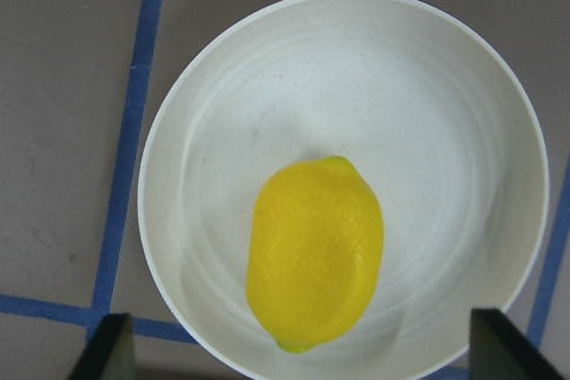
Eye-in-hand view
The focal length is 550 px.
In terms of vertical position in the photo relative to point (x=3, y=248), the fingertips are further down.
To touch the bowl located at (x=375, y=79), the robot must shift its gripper 4.8 cm right, 6.7 cm up and 12.9 cm forward.
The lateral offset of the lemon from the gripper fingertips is 1.4 cm right.
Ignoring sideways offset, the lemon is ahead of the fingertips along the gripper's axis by 7.8 cm.
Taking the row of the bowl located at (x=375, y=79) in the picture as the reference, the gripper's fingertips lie below it.
